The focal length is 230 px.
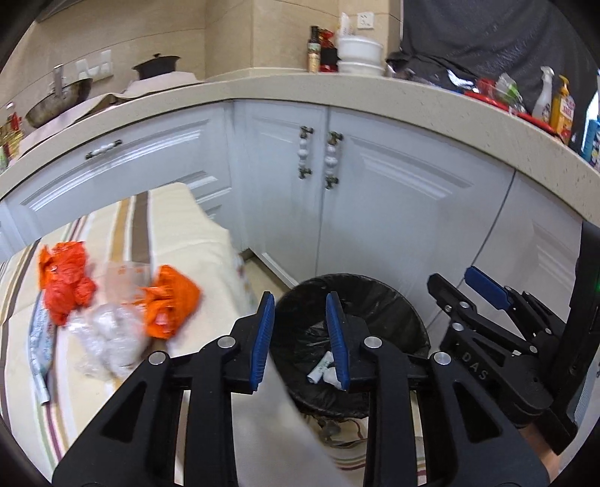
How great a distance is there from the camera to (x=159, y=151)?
539 millimetres

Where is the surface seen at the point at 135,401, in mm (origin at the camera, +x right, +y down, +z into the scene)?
(-53, 51, 46)

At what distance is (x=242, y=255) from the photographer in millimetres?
1007

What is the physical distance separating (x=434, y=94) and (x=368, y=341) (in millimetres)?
298

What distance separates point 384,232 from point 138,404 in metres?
0.434

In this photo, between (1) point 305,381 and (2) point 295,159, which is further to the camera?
(2) point 295,159

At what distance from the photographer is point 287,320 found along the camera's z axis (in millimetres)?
414

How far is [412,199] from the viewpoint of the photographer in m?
0.345

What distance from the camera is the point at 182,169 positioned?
62.3 cm

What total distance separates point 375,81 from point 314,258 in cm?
47.4

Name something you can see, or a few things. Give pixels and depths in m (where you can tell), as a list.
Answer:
- lumpy clear plastic bag (108, 333)
- soft striped cloth (180, 239): 0.242 m
- long flat wrapper (39, 348)

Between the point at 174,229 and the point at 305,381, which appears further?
the point at 305,381

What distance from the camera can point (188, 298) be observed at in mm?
157

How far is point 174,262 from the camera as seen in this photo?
213 mm

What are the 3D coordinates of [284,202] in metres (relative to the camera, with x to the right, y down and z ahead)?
(-0.047, -0.111, 0.635)

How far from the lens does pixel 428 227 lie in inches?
13.47

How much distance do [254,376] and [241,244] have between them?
935 millimetres
